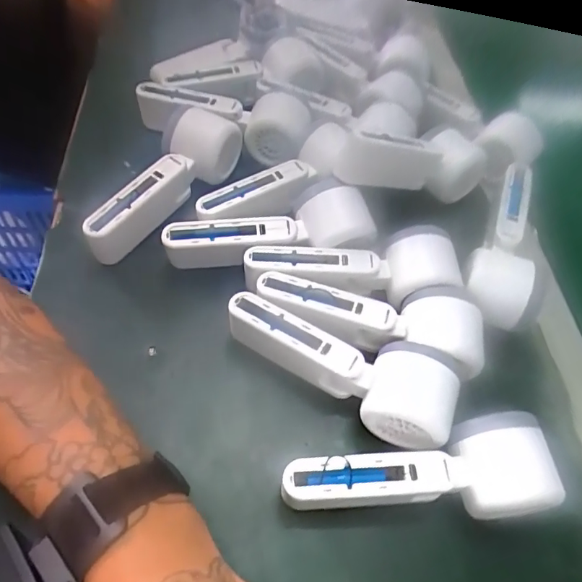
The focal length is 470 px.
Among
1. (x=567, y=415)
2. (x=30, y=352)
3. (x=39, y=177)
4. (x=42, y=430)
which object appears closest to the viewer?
(x=42, y=430)

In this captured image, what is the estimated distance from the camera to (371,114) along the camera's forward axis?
467 mm

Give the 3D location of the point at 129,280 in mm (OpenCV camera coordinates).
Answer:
(-127, -8, 372)

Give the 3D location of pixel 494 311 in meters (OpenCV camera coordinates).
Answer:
(0.156, 0.016, 0.362)

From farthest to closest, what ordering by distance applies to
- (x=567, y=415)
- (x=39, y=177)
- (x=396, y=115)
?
1. (x=39, y=177)
2. (x=396, y=115)
3. (x=567, y=415)

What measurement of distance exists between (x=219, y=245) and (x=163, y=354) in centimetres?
9.0

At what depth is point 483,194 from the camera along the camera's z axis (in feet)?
1.503

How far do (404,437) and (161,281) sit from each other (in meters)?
0.217

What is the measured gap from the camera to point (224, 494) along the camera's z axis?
295 millimetres

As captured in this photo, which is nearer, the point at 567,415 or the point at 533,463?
the point at 533,463

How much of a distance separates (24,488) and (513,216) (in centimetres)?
38.6

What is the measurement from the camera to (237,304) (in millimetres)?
330

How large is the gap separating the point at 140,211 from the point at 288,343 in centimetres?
15.8

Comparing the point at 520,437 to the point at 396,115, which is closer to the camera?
the point at 520,437

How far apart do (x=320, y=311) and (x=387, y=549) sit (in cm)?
15.7

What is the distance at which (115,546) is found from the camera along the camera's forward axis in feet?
0.673

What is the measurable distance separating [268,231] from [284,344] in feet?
0.304

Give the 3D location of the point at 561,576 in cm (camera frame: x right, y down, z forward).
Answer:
(16.8, 17.7, 29.4)

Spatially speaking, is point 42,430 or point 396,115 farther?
point 396,115

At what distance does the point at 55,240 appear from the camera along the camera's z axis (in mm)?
377

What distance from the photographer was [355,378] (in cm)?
30.9

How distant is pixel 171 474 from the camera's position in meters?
0.243

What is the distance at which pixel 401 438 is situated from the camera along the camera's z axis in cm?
31.9
